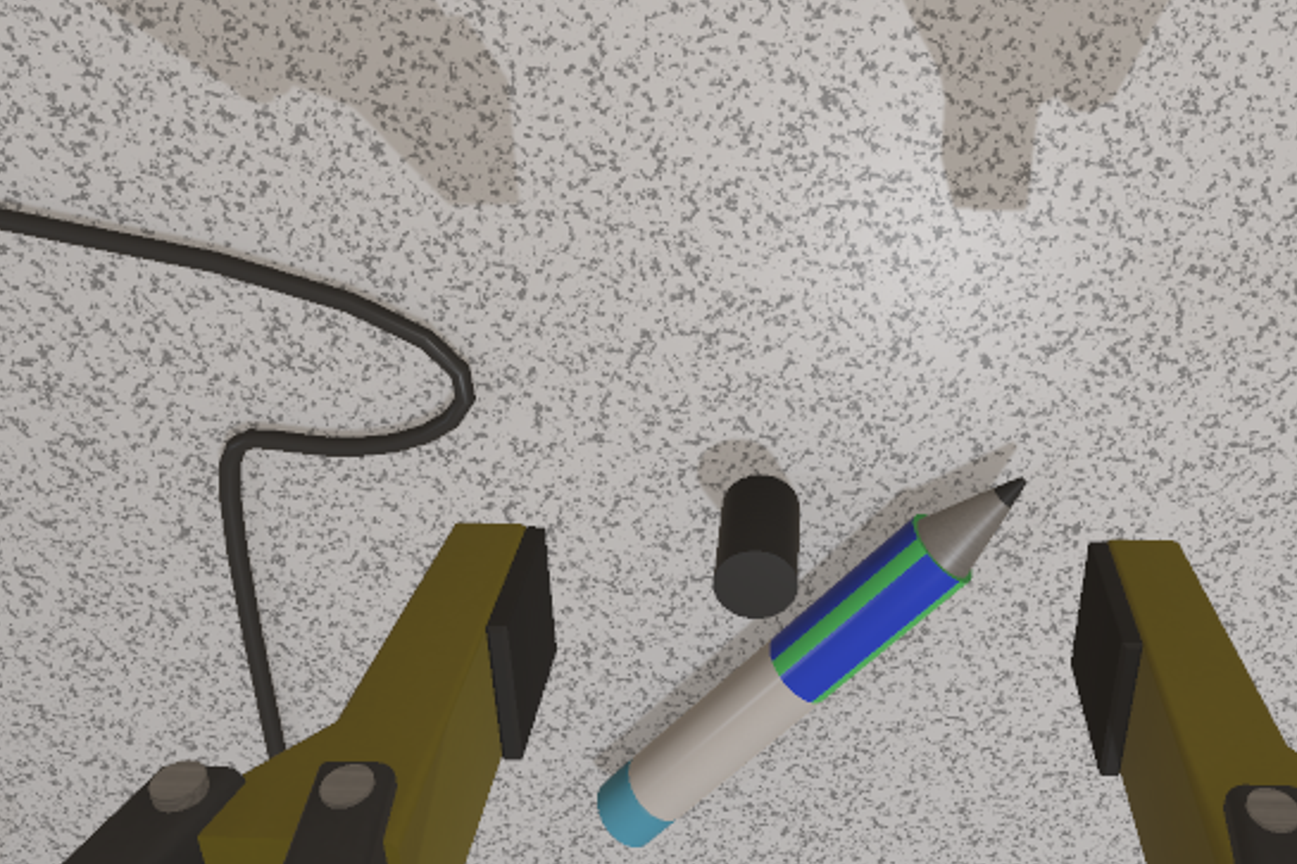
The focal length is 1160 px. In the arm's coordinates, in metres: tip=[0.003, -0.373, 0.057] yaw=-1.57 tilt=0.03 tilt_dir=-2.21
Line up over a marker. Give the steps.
Marker: pixel (803, 665)
Going straight down, the gripper lands at: (813, 321)
Offset right in the picture ≈ -0.001 m
Offset up in the picture ≈ -0.071 m
Picture right, in the arm's axes = (cos(yaw), sin(yaw)) = (cos(-1.57), sin(-1.57)) = (0.001, -1.000)
Picture up, in the arm's axes = (-sin(yaw), cos(yaw)) = (1.000, 0.001)
Move = offset right · picture right + offset up · picture up = -0.001 · (0.001, -1.000) + (-0.071) · (1.000, 0.001) = (-0.071, 0.001) m
New position = tip + move = (0.003, -0.373) + (-0.071, 0.001) = (-0.068, -0.372) m
Distance to move = √((-0.071)² + 0.001²) = 0.071 m
Already lined up (within 0.02 m)? 0.071 ≥ 0.02, so no
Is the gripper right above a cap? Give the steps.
Cap: pixel (757, 548)
Going straight down, the gripper lands at: (813, 321)
Offset right in the picture ≈ -0.009 m
Offset up in the picture ≈ -0.035 m
Picture right, in the arm's axes = (cos(yaw), sin(yaw)) = (cos(-1.57), sin(-1.57)) = (0.001, -1.000)
Picture up, in the arm's axes = (-sin(yaw), cos(yaw)) = (1.000, 0.001)
Move = offset right · picture right + offset up · picture up = -0.009 · (0.001, -1.000) + (-0.035) · (1.000, 0.001) = (-0.035, 0.009) m
New position = tip + move = (0.003, -0.373) + (-0.035, 0.009) = (-0.032, -0.364) m
Distance to move = √((-0.035)² + 0.009²) = 0.036 m
Lined up (within 0.02 m)? 0.036 ≥ 0.02, so no
